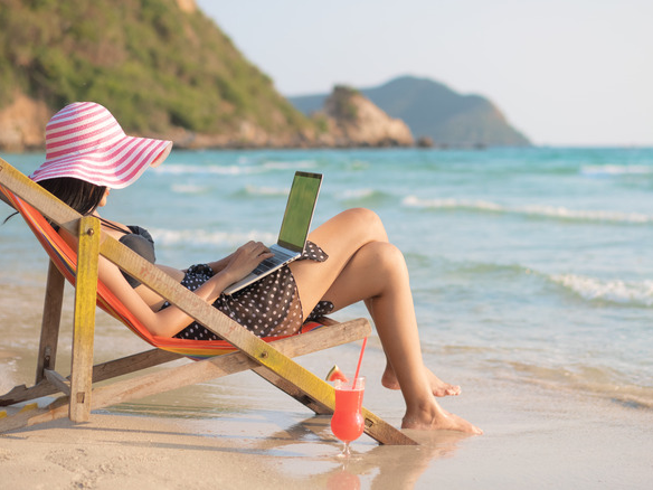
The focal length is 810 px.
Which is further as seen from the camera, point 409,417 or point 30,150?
point 30,150

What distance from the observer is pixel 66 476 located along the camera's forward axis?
7.62 feet

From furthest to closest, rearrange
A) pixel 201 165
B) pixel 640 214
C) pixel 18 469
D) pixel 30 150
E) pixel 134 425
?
pixel 30 150, pixel 201 165, pixel 640 214, pixel 134 425, pixel 18 469

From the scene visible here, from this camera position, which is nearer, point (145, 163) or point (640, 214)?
point (145, 163)

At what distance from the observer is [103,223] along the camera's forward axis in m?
2.70

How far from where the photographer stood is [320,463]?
2.59 m

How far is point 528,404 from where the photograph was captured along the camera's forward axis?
352 centimetres

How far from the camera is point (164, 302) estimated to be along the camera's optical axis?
2.79 meters

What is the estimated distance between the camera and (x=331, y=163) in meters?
38.4

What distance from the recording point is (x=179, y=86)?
6104 centimetres

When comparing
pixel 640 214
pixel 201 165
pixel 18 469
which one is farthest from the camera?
pixel 201 165

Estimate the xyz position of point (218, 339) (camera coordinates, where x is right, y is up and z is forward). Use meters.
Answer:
(-0.37, -0.33, 2.82)

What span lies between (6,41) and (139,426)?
168 ft

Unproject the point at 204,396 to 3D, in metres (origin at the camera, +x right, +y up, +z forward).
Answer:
(-0.52, -0.64, 3.49)

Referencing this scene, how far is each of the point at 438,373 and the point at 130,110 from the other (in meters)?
54.4

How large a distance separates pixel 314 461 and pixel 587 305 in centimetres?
370

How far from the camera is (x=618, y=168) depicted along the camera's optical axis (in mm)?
28832

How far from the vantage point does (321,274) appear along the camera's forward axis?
2.82 meters

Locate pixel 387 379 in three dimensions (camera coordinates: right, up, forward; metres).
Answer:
(0.23, -0.52, 3.11)

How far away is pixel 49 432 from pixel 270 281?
0.88 metres

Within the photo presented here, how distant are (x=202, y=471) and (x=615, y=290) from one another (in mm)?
4471

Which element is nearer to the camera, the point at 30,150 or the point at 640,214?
the point at 640,214

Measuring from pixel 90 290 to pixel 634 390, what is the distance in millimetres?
2575
